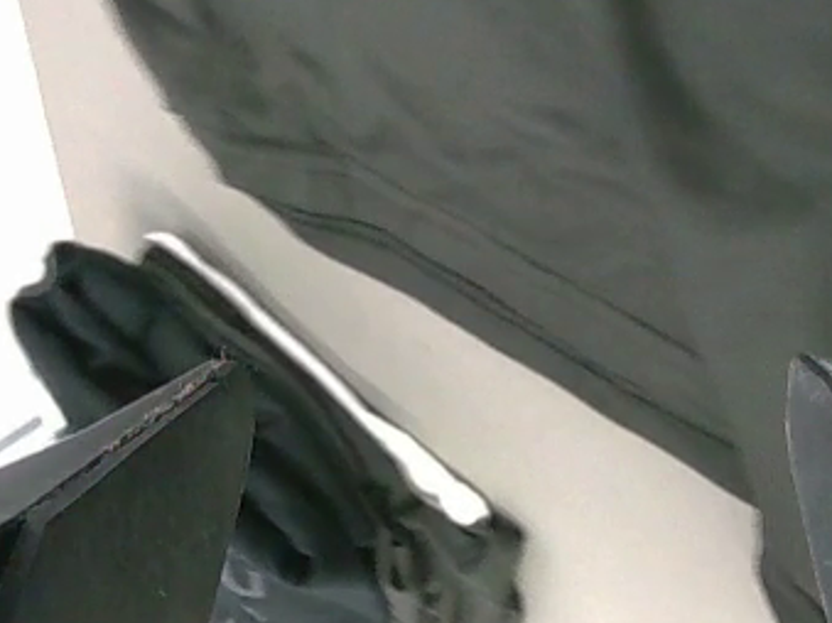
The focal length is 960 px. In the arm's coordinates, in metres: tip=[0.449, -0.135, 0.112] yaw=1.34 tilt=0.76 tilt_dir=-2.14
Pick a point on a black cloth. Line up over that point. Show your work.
Black cloth: at (379, 619)
Where the gripper would land: (795, 164)
Gap right in the image ≈ -0.124 m
Gap up in the image ≈ -0.249 m
Image right, in the arm's axes = (cos(yaw), sin(yaw)) = (cos(1.34), sin(1.34)) = (0.229, 0.973)
Image up, in the arm's axes = (-sin(yaw), cos(yaw)) = (-0.973, 0.229)
Move = gap right × image right + gap up × image up = -0.124 × (0.229, 0.973) + (-0.249) × (-0.973, 0.229) = (0.214, -0.178) m
Goal = tip + move = (0.449, -0.135) + (0.214, -0.178) = (0.663, -0.313) m
Length of the move = √(0.214² + (-0.178)²) = 0.278 m
Lined up already (within 0.02 m)? 0.278 ≥ 0.02, so no
